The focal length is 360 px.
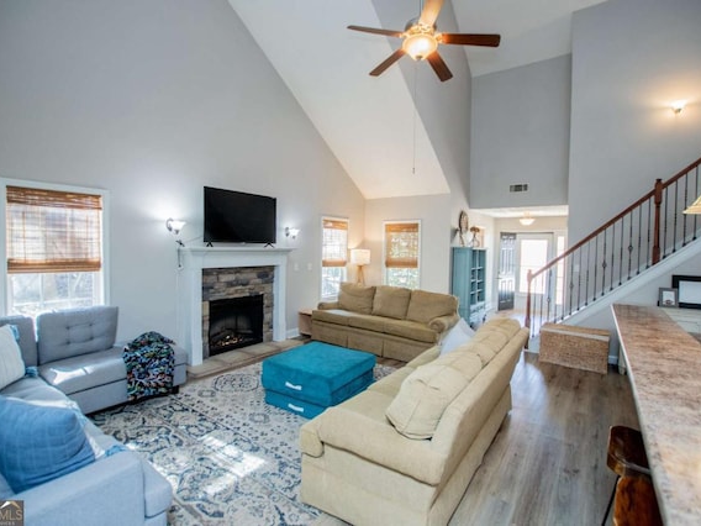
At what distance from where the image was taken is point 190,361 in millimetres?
4692

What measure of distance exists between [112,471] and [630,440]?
2552 mm

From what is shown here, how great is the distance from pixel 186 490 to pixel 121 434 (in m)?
1.07

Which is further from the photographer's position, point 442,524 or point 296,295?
point 296,295

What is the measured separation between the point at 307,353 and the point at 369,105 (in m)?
4.00

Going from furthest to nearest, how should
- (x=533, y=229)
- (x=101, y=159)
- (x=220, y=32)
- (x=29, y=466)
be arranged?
(x=533, y=229), (x=220, y=32), (x=101, y=159), (x=29, y=466)

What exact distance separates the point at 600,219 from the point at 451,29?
13.8 ft

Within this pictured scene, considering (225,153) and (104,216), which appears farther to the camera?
(225,153)

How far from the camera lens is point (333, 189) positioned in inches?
275

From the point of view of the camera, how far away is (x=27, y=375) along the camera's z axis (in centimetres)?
295

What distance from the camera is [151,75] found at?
4251mm

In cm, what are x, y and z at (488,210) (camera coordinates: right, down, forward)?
(301, -115, 804)

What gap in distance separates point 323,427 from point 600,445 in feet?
8.04

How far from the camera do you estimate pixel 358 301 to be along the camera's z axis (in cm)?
602

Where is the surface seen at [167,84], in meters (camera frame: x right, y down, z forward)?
(-2.26, -2.19, 4.41)

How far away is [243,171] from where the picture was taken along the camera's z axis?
17.7 ft

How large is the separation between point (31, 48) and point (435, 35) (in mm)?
3787

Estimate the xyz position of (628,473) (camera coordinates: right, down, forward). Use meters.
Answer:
(1.28, 0.97, 1.71)

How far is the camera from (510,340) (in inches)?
116

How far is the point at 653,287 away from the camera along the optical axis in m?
4.78

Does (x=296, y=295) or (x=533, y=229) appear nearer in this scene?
(x=296, y=295)

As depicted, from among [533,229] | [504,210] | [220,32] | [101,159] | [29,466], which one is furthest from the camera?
[533,229]

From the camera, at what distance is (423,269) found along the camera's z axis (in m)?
7.19
